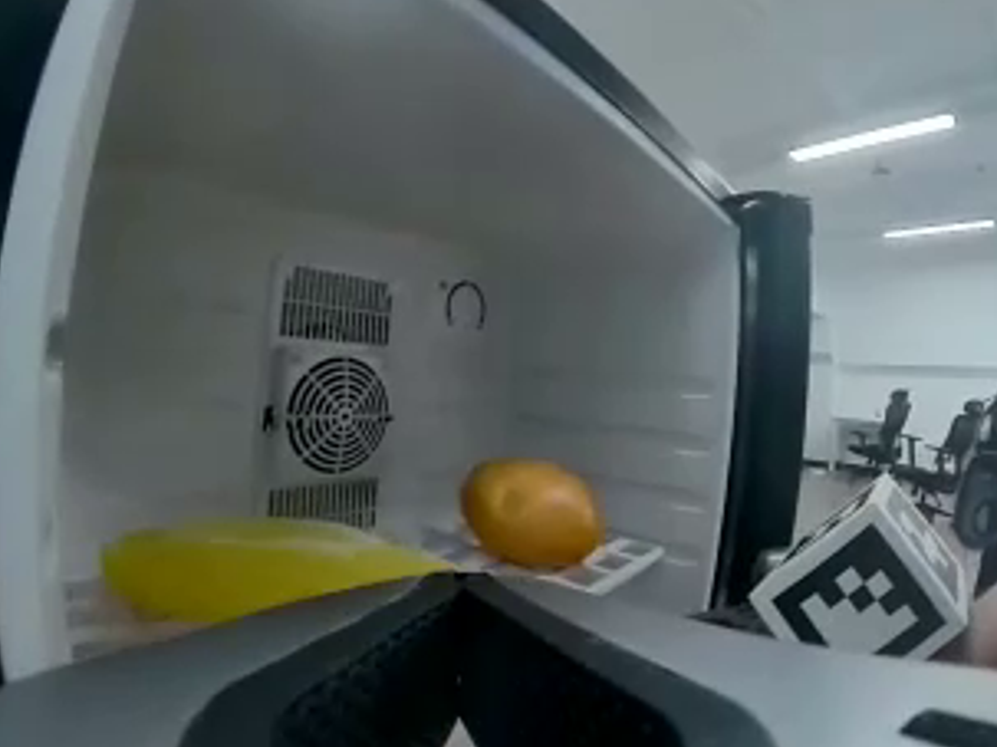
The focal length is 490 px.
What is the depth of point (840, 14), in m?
2.23
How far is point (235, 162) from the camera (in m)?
0.25
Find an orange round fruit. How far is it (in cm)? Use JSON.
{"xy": [531, 515], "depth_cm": 28.4}
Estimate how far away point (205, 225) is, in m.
0.28
